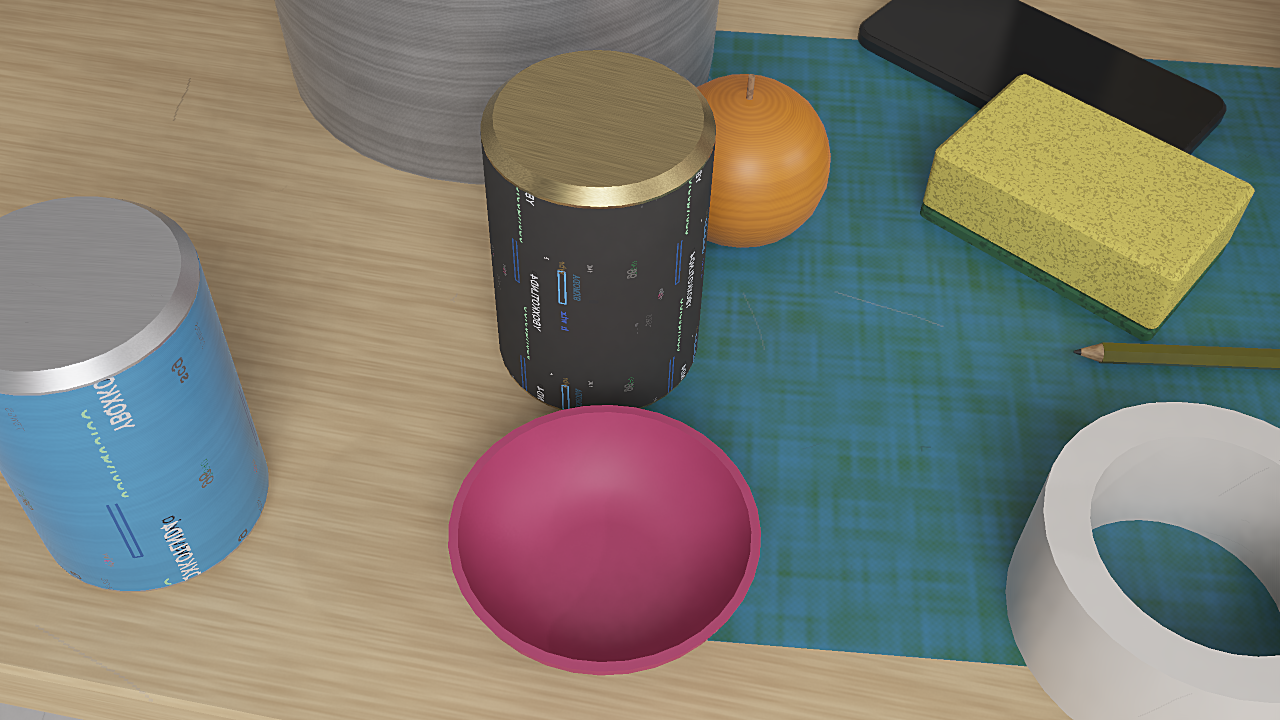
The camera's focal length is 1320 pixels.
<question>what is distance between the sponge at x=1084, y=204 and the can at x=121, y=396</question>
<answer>0.346 meters</answer>
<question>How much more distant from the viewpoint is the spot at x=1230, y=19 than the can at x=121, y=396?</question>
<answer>0.285 meters</answer>
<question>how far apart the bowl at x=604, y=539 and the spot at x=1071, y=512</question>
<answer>0.148 meters</answer>
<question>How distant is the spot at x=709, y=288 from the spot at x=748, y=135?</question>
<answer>0.064 meters</answer>
